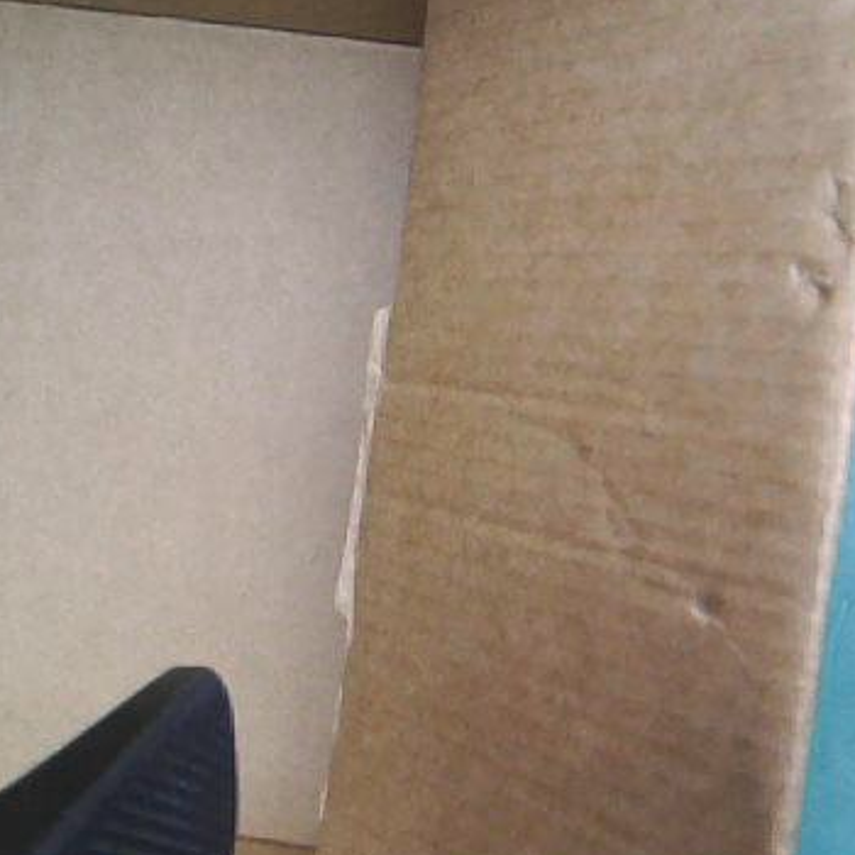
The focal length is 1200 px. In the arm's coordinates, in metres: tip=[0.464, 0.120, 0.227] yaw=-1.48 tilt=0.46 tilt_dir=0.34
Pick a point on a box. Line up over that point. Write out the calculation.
Box: at (91, 272)
Where the gripper would land: (643, 642)
Error right in the picture ≈ -0.123 m
Error up in the picture ≈ 0.079 m
Picture right, in the arm's axes = (cos(yaw), sin(yaw)) = (cos(-1.48), sin(-1.48)) = (0.091, -0.996)
Picture up, in the arm's axes = (-sin(yaw), cos(yaw)) = (0.996, 0.091)
Move = error right · picture right + error up · picture up = -0.123 · (0.091, -0.996) + 0.079 · (0.996, 0.091) = (0.067, 0.130) m
Goal = tip + move = (0.464, 0.120) + (0.067, 0.130) = (0.531, 0.250) m
Length of the move = √(0.067² + 0.130²) = 0.146 m
Lined up before the move (within 0.02 m)? 0.146 ≥ 0.02, so no
